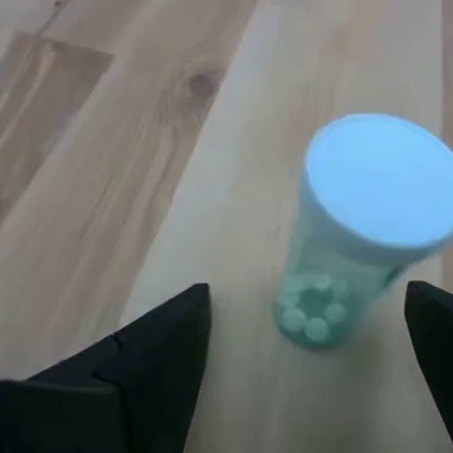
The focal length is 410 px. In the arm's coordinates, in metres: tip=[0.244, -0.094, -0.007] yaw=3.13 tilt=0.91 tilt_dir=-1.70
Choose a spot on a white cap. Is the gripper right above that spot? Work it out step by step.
White cap: pixel (386, 194)
Where the gripper would land: (307, 301)
Gap right in the image ≈ -0.001 m
Gap up in the image ≈ -0.006 m (as if seen from straight overhead; perspective puts the point's pixel above the landing spot)
Image right, in the arm's axes = (cos(yaw), sin(yaw)) = (cos(3.13), sin(3.13)) = (-1.000, 0.012)
Image up, in the arm's axes = (-sin(yaw), cos(yaw)) = (-0.012, -1.000)
Move = gap right * image right + gap up * image up = -0.001 * (-1.000, 0.012) + (-0.006) * (-0.012, -1.000) = (0.001, 0.006) m
Goal = tip + move = (0.244, -0.094) + (0.001, 0.006) = (0.245, -0.088) m
Distance to move = sqrt(0.001^2 + 0.006^2) = 0.006 m
Lined up (within 0.02 m)? 0.006 < 0.02, so yes
